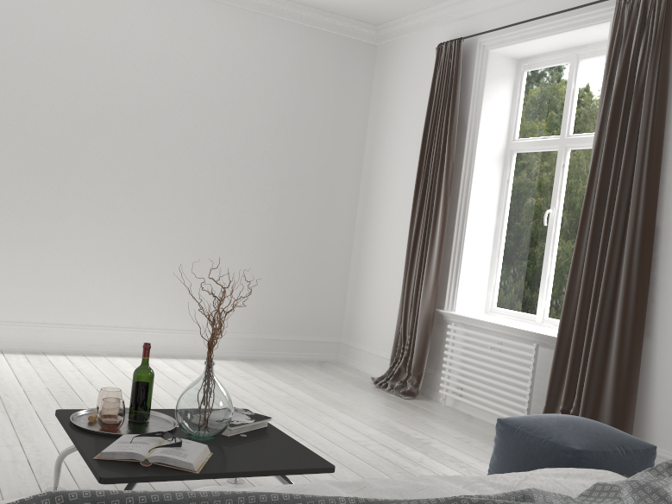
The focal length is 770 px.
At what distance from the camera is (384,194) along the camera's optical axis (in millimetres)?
6621

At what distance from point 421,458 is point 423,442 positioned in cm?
35

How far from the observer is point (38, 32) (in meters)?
5.57

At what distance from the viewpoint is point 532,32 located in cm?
523

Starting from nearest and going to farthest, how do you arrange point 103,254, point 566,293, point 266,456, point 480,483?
1. point 480,483
2. point 266,456
3. point 566,293
4. point 103,254

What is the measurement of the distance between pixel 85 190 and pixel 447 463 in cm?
345

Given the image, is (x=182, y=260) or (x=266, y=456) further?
(x=182, y=260)

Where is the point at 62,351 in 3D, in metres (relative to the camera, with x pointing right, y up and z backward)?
(-2.08, -0.76, -5.79)

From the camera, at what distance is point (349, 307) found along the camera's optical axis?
6.93 meters

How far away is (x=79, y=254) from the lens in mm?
5822

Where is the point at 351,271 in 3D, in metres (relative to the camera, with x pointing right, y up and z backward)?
(0.14, -0.18, -6.97)

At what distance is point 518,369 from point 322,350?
2329mm

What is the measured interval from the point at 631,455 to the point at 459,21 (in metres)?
3.78

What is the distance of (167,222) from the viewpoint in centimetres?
614

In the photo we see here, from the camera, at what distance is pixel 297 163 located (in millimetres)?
6659

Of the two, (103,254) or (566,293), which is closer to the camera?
(566,293)

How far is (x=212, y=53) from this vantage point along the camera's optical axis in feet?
20.4

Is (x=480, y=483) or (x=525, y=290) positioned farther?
(x=525, y=290)

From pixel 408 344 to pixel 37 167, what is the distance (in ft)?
10.1

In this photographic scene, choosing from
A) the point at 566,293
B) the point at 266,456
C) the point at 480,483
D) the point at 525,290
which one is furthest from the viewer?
the point at 525,290

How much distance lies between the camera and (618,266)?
167 inches

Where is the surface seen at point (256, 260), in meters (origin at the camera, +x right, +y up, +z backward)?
(-0.68, -0.07, -6.54)

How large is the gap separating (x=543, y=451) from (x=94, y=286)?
152 inches
